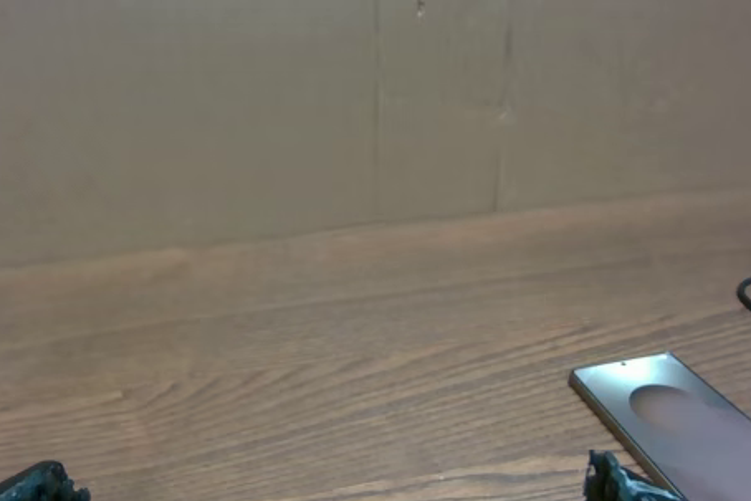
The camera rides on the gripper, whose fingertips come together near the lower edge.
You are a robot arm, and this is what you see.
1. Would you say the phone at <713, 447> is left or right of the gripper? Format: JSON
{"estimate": "right"}
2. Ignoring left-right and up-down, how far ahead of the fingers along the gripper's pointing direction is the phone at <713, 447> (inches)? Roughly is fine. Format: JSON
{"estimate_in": 7}
